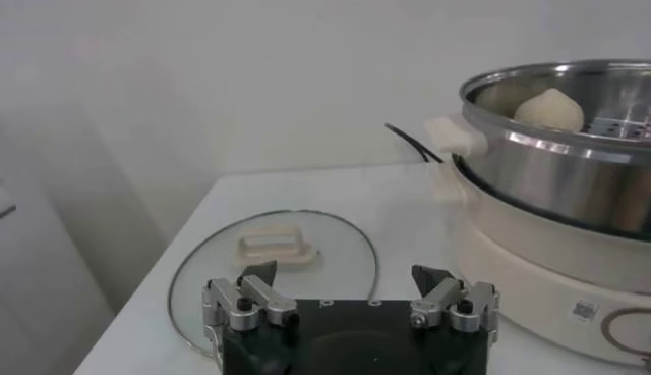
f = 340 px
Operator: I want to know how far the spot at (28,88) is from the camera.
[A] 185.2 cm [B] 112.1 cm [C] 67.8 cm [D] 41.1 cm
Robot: [C] 67.8 cm
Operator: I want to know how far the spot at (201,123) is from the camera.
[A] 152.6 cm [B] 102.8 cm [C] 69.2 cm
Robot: [C] 69.2 cm
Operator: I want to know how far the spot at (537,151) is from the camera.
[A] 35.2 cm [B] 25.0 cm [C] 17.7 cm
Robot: [B] 25.0 cm
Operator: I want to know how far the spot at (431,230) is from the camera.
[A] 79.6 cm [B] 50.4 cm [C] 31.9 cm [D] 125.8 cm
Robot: [B] 50.4 cm
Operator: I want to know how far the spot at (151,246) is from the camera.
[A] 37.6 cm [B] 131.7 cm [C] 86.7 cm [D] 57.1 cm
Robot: [C] 86.7 cm
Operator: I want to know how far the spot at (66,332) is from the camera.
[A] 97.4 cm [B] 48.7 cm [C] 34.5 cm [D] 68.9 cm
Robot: [D] 68.9 cm
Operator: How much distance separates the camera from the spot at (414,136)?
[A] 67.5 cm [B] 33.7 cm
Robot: [A] 67.5 cm
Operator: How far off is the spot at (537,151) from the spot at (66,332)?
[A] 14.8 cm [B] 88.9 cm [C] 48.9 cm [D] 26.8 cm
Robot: [B] 88.9 cm
